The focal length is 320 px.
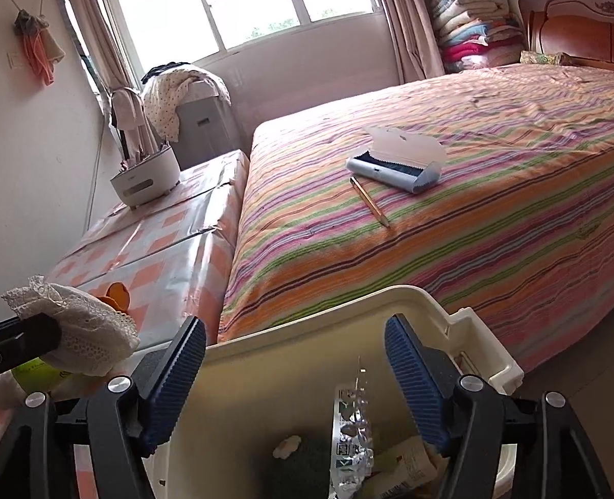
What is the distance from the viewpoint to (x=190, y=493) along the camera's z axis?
158 mm

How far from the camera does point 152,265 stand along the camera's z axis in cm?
43.7

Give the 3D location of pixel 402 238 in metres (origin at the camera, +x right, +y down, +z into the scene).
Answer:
(0.097, -0.011, 0.309)

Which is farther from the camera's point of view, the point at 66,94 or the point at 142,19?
the point at 142,19

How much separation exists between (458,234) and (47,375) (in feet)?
1.44

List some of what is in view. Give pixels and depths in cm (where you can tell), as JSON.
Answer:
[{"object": "cream bin", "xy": [486, 348], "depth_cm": 16.5}, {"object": "silver foil blister pack", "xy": [351, 439]}]

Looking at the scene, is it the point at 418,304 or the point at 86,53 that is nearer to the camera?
the point at 418,304

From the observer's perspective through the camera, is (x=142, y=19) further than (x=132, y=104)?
Yes

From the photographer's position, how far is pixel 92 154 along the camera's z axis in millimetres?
1241

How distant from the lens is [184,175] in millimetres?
979

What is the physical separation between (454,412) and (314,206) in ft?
1.18

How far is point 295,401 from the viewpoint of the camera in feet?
0.86

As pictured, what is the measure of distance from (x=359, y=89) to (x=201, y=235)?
2.55 metres

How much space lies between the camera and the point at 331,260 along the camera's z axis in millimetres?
315

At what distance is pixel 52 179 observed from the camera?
924 mm

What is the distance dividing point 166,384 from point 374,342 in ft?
0.62

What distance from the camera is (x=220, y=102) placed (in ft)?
6.52

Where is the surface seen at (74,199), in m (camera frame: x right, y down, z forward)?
(-0.976, -0.205, 1.048)
